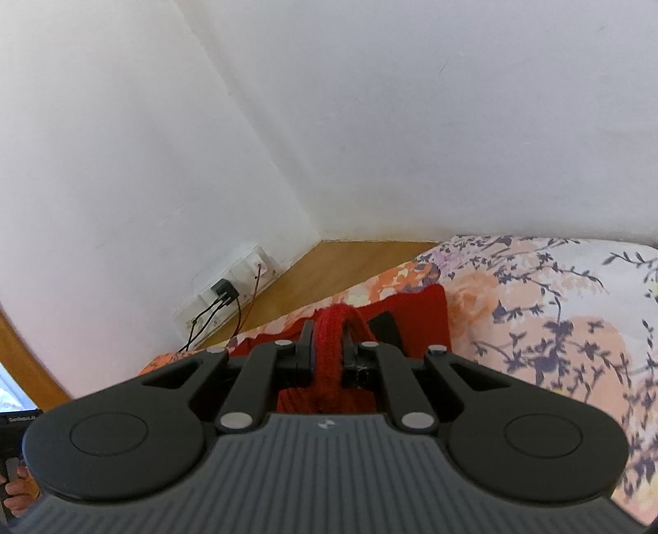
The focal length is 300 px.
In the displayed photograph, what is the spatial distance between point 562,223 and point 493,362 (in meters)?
0.205

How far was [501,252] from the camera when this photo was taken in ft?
1.145

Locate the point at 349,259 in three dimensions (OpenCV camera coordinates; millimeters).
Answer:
(44, 13, 620)

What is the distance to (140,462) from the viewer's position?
0.036 metres

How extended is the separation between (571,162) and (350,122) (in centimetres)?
34.0

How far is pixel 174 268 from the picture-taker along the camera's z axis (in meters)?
0.604

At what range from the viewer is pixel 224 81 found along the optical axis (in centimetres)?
62.3

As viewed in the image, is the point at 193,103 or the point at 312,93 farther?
the point at 193,103

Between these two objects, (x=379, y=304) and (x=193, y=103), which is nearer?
(x=379, y=304)

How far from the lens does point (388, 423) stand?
2.12 inches

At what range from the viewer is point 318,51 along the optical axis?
1.309 ft

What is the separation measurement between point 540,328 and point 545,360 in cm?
3.7

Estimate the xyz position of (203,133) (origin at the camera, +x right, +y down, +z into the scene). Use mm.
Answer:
(-287, -275, 618)

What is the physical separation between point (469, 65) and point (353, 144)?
0.256m

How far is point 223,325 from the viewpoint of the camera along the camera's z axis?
660 millimetres

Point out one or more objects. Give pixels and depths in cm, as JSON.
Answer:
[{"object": "cardigan", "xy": [419, 311], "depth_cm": 33.2}, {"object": "wooden ledge", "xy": [329, 267], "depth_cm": 64.0}]

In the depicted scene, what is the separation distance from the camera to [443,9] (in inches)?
9.34

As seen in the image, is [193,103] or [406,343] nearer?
[406,343]
